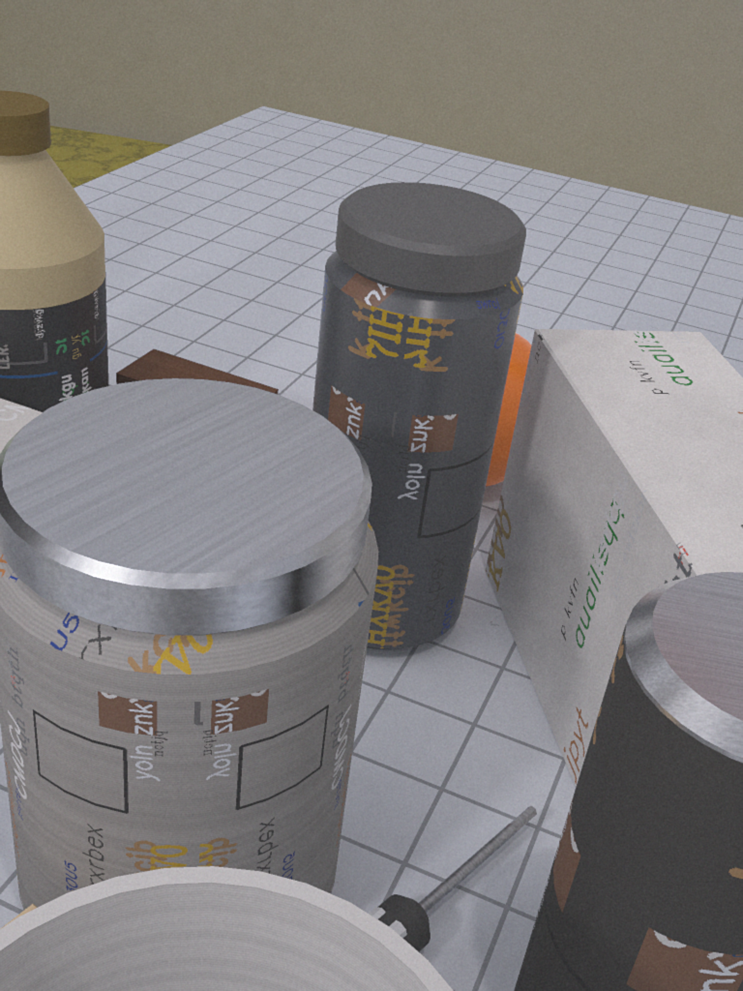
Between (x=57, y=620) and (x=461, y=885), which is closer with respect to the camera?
(x=57, y=620)

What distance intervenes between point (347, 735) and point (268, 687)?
45 millimetres

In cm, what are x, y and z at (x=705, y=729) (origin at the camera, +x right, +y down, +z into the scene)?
(5.6, 3.9, 18.7)

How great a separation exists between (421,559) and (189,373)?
0.500ft

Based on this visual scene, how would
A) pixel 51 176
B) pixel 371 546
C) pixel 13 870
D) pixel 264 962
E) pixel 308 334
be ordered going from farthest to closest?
pixel 308 334 → pixel 51 176 → pixel 13 870 → pixel 371 546 → pixel 264 962

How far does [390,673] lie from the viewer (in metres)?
0.38

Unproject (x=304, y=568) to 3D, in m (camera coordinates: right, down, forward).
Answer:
(-0.013, 0.014, 0.212)

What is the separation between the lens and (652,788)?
199 millimetres

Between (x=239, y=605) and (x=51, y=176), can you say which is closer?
(x=239, y=605)

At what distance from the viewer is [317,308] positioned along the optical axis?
61.9 centimetres

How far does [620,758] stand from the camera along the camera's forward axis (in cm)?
20.5

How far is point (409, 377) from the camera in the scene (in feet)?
1.06

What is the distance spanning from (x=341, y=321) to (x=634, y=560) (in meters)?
0.11

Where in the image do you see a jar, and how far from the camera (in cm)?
[180,634], 20.9 cm

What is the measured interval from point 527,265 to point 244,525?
20.68 inches

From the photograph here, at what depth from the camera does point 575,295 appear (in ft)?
2.21

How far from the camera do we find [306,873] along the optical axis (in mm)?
267

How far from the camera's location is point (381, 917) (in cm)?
28.3
